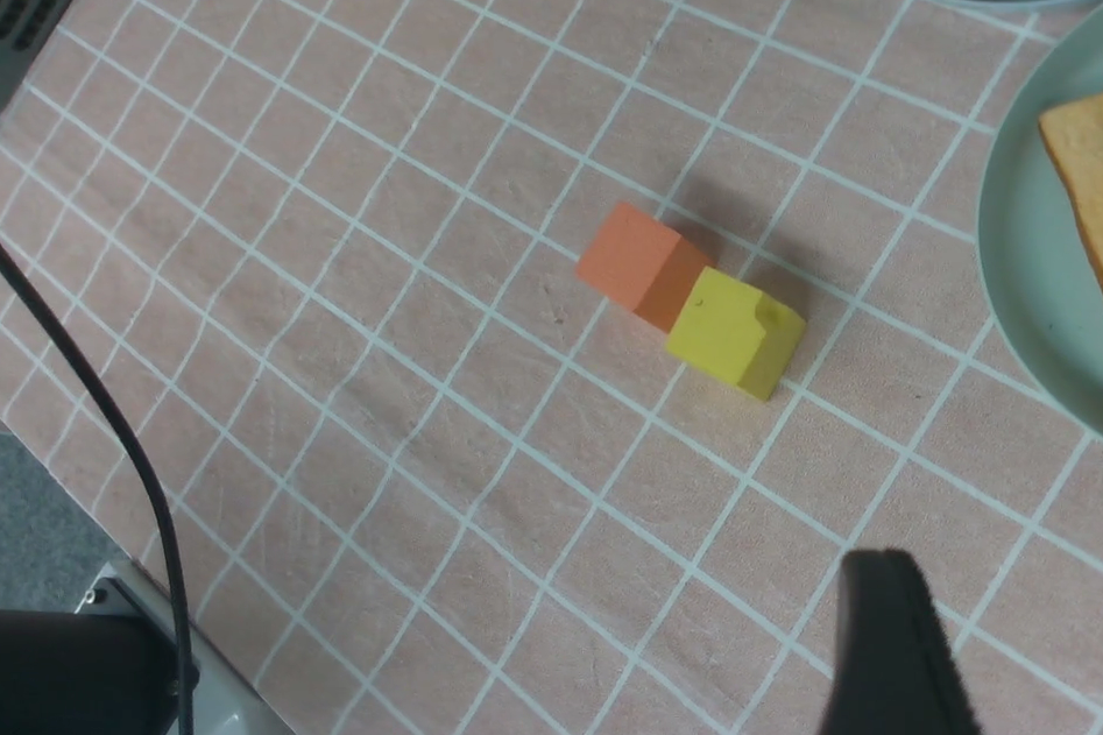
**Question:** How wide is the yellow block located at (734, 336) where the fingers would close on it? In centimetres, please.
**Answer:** My estimate is 4.6 cm.

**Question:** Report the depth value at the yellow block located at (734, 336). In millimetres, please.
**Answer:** 384 mm.

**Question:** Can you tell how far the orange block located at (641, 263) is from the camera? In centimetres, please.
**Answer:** About 40.6 cm from the camera.

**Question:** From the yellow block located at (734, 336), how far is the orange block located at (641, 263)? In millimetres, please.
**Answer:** About 50 mm, straight-line.

